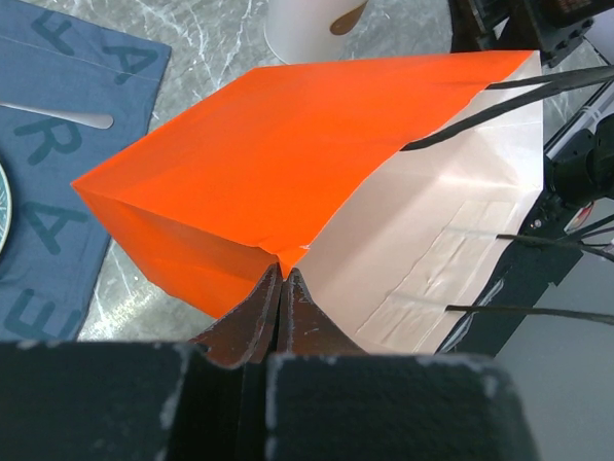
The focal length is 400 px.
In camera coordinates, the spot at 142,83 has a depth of 44.7 centimeters.
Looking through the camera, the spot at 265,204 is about 15.3 centimeters away.
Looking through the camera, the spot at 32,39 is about 43.1 centimeters away.
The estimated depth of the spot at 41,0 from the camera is 44.6 centimeters.
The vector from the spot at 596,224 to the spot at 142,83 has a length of 60.3 centimeters.
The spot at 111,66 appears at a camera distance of 44.4 centimeters.
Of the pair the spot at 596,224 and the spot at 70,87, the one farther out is the spot at 596,224.
